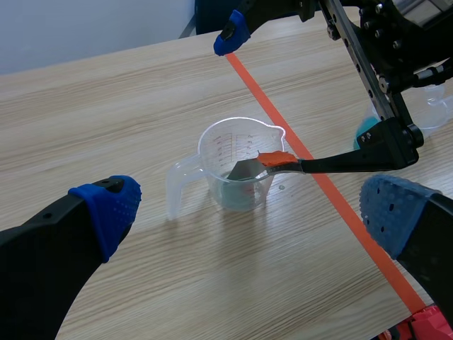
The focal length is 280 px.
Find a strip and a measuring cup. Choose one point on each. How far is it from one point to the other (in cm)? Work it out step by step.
Strip: pixel (397, 280), depth ≈ 30.7 cm
Measuring cup: pixel (233, 139), depth ≈ 34.5 cm
Difference in the image plane ≈ 24.2 cm
Depth difference = 34.5 − 30.7 = 3.8 cm
Total distance = √(difference in the image plane² + depth difference²) = √(24.2² + 3.8²) = 24.5 cm
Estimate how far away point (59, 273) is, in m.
0.076
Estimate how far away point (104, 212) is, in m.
0.091
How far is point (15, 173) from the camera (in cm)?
37.8
